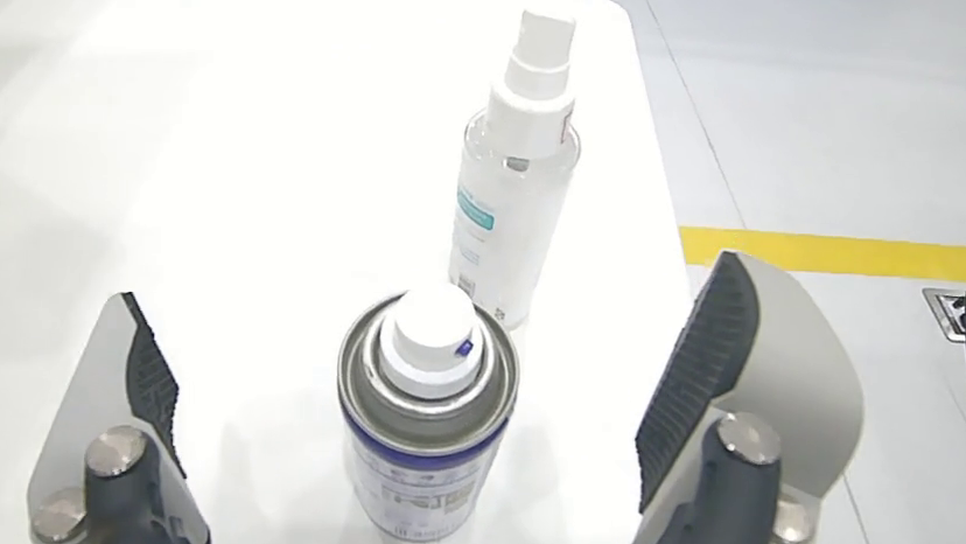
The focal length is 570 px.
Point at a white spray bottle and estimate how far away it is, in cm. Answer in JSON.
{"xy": [522, 147], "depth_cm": 17.5}
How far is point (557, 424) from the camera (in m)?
0.226
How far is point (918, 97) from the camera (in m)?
1.452
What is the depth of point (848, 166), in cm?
127.2
